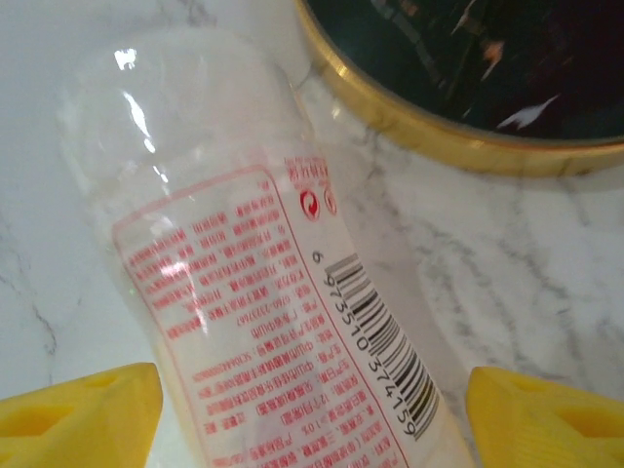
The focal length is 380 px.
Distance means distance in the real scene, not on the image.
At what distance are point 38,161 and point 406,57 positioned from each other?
0.135 m

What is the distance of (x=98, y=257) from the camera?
0.132 m

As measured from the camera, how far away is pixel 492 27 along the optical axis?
0.103 m

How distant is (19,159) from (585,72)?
186mm

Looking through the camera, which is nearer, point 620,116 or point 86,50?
point 620,116

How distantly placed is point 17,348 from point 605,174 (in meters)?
0.199

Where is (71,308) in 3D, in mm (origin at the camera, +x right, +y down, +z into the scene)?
(-83, 25, 131)

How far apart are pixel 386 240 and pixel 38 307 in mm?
122

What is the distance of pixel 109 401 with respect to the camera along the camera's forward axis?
0.073m

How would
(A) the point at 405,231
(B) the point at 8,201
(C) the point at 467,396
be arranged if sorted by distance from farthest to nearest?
(B) the point at 8,201, (A) the point at 405,231, (C) the point at 467,396

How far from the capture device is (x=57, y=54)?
148 millimetres

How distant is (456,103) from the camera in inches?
3.99

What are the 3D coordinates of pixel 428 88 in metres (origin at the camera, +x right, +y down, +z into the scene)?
(0.032, -0.040, 0.103)

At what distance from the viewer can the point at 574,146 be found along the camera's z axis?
0.096m

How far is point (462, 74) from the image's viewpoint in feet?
0.335

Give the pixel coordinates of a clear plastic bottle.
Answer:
(263, 322)

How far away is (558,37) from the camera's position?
0.327 ft

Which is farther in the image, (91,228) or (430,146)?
(91,228)
